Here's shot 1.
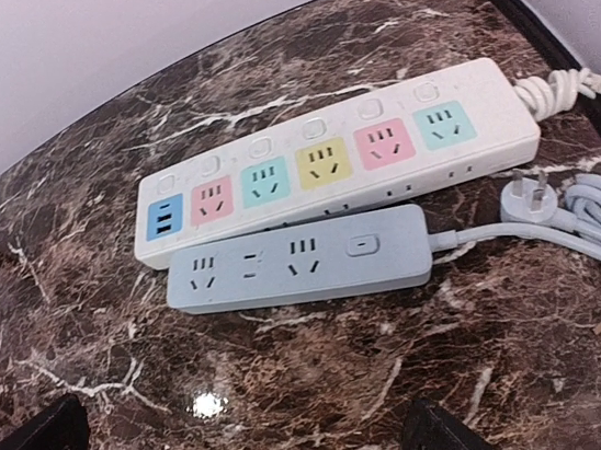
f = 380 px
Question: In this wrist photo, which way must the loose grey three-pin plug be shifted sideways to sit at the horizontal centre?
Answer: left

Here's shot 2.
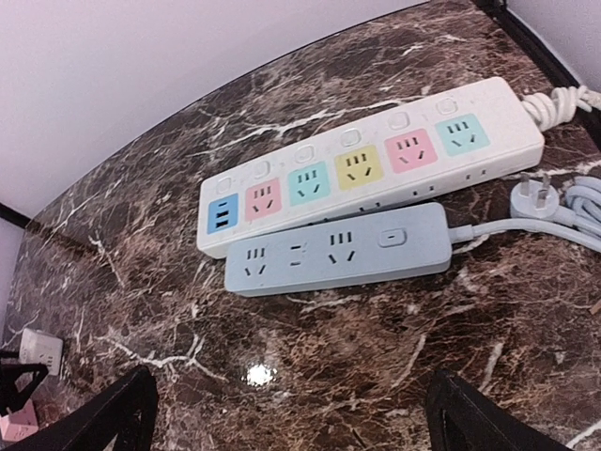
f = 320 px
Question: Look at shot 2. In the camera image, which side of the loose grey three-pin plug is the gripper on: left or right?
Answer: left

